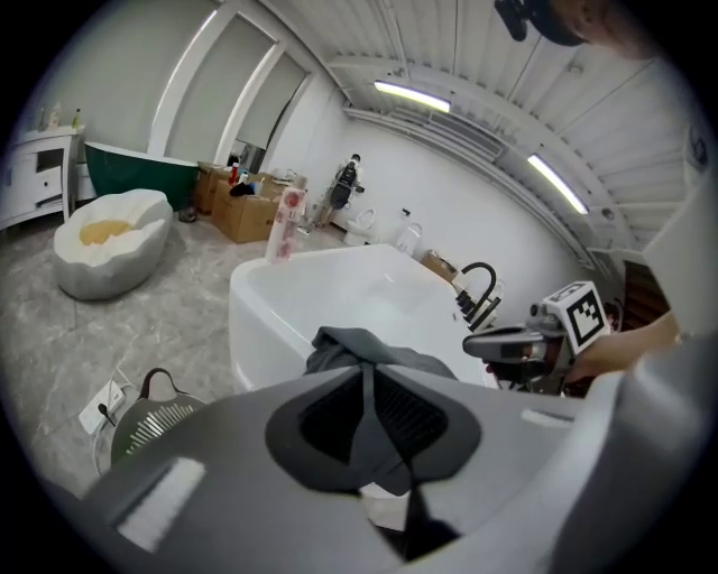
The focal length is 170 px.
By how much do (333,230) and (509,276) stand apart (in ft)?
12.424

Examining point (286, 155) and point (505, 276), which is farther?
point (505, 276)

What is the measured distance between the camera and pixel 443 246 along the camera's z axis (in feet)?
10.188

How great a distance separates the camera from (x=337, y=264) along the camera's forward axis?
2.291ft

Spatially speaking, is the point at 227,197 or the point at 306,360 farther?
the point at 227,197

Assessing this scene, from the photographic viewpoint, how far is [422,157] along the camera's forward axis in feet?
9.099

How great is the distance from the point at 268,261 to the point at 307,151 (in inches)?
140.47

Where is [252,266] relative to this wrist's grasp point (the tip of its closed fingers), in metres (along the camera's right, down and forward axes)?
(-0.254, -0.094, 0.225)

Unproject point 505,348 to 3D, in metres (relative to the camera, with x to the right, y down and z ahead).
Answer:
(0.173, 0.078, 0.164)

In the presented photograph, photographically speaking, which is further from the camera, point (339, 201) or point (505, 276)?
point (505, 276)

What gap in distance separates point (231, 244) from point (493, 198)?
408.3 cm

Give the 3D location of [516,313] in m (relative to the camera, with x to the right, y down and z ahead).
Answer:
(3.296, 0.628, 2.883)

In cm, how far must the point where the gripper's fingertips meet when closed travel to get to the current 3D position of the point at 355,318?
66.9

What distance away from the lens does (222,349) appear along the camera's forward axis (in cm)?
60.8

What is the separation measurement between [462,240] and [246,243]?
345.9cm

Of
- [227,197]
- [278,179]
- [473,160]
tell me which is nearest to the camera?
[227,197]

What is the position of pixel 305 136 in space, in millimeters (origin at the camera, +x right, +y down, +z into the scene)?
(-1069, -2740, 2429)

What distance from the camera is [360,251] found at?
3.059 ft

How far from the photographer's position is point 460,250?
9.916ft

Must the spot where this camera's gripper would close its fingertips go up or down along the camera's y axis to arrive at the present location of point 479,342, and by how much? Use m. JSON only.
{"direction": "down", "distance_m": 0.023}

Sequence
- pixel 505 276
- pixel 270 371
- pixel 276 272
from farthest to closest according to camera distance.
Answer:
pixel 505 276
pixel 276 272
pixel 270 371

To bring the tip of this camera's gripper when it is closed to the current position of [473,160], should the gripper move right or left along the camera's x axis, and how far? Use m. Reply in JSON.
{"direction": "right", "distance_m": 1.917}

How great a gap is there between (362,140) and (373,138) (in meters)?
0.226

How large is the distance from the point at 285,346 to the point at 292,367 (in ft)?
0.129

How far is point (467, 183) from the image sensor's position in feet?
8.694

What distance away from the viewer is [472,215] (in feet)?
9.126

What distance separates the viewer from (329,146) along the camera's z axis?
3.038 meters
